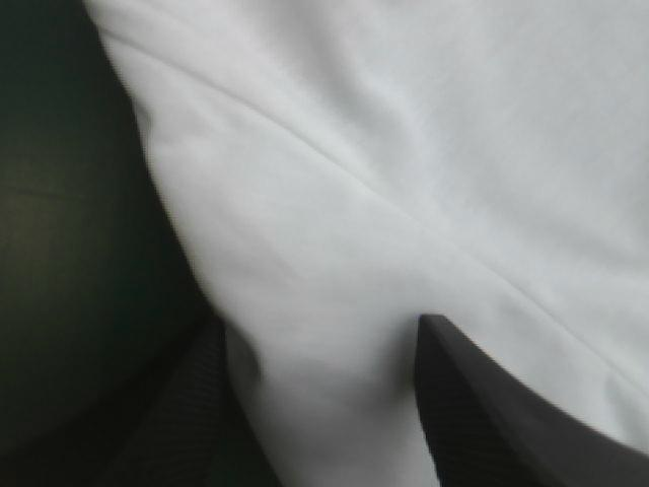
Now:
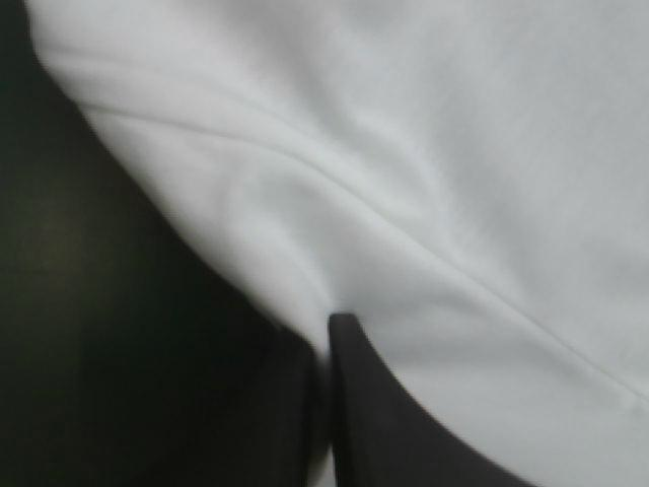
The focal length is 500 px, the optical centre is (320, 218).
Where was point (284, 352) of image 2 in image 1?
on the gripper
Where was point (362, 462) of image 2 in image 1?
on the gripper
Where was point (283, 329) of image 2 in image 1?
on the gripper
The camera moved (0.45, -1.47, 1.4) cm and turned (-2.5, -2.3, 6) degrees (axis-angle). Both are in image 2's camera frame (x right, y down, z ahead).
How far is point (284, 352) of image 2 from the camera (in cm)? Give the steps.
Match in image 1: it moves with the camera, so can't triangulate
Depth ≈ 9.6 cm
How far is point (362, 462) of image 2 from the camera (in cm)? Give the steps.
Match in image 1: it moves with the camera, so can't triangulate
Depth ≈ 6.3 cm
